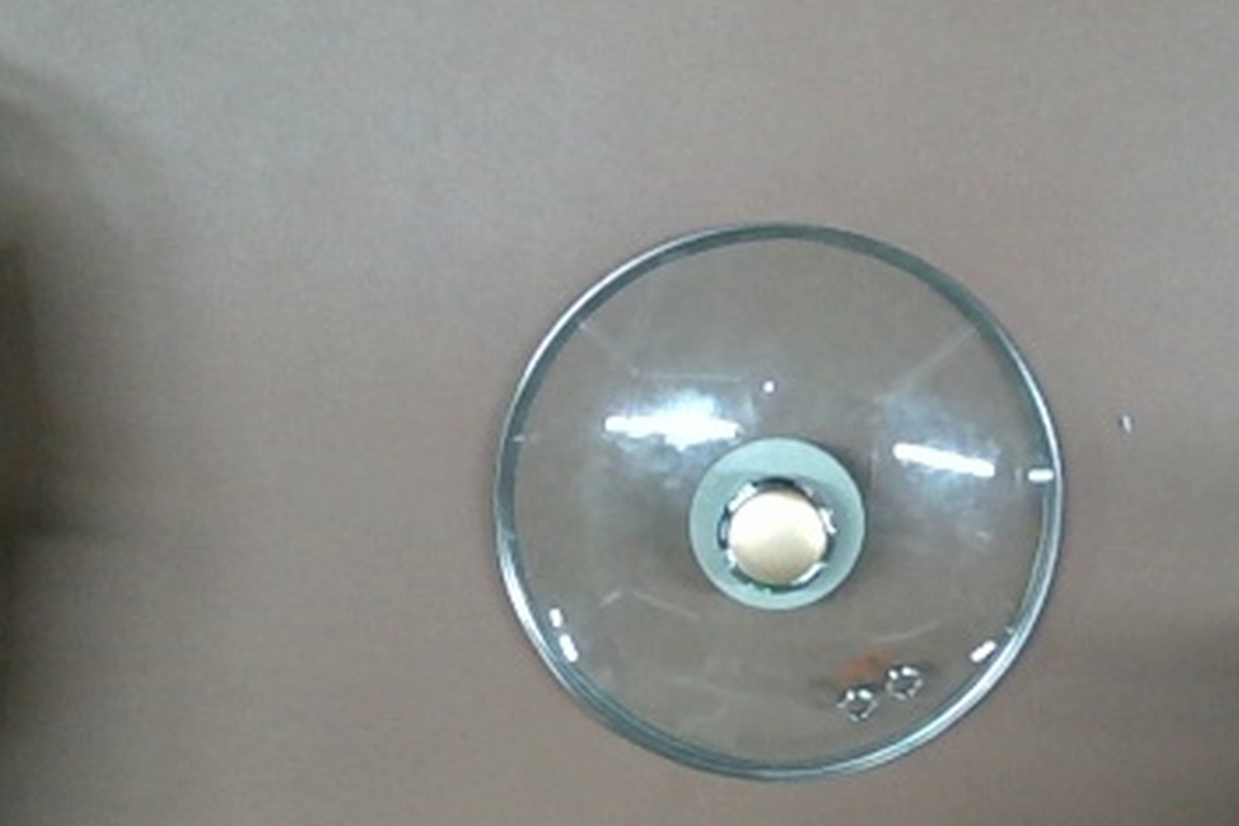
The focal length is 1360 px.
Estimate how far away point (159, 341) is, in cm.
58.0
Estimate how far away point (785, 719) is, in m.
0.596
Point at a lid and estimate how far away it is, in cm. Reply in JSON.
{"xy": [778, 502], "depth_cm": 52.0}
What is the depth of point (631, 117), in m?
0.560
